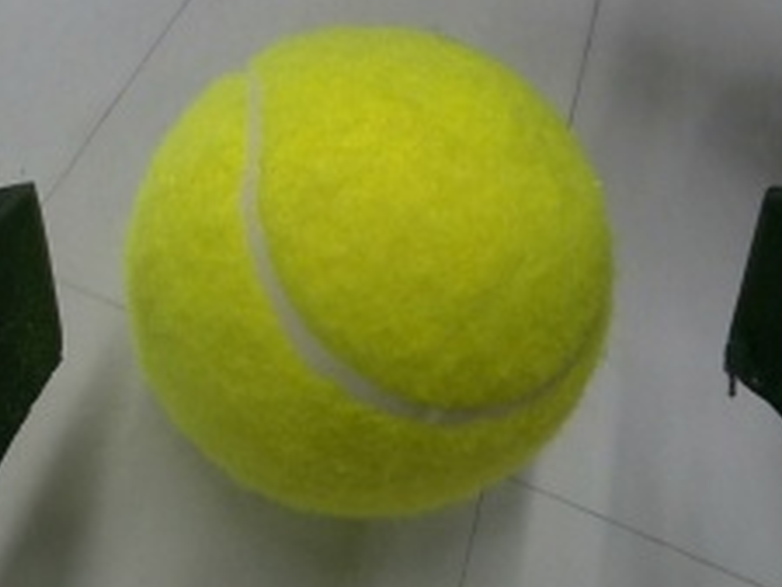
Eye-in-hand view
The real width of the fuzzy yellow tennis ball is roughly 5.7 cm.
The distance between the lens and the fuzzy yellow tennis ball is 7.6 cm.
